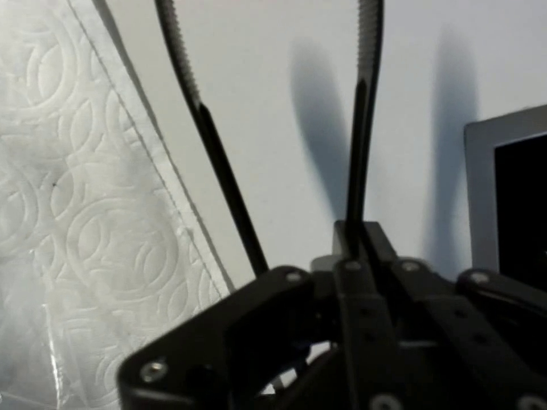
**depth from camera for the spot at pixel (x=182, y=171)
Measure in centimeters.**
22.4 centimeters

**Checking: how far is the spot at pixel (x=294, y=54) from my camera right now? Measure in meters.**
0.213 meters

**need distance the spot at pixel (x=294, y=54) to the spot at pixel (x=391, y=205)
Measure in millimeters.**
104 millimeters

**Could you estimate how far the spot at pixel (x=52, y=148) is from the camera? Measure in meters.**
0.209 meters

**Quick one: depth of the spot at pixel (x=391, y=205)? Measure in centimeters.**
24.9 centimeters

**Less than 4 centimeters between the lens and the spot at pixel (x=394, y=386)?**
No

